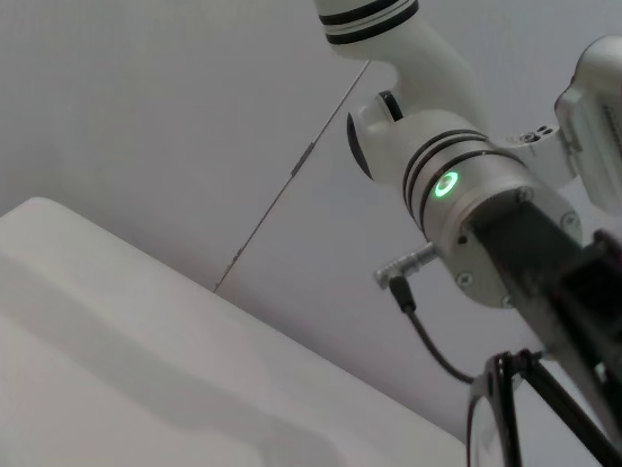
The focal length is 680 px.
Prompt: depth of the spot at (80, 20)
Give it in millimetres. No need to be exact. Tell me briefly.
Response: Roughly 688 millimeters from the viewpoint.

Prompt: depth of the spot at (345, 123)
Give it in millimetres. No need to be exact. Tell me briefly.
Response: Roughly 723 millimeters from the viewpoint.

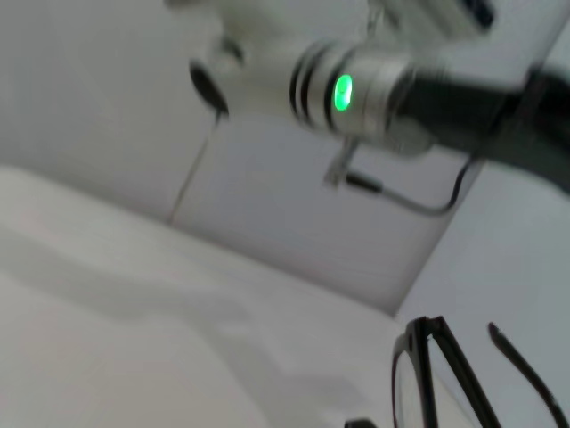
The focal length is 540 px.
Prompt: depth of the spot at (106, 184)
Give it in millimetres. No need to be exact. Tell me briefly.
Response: Roughly 702 millimeters from the viewpoint.

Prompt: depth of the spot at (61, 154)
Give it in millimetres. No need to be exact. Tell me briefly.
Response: Roughly 682 millimeters from the viewpoint.

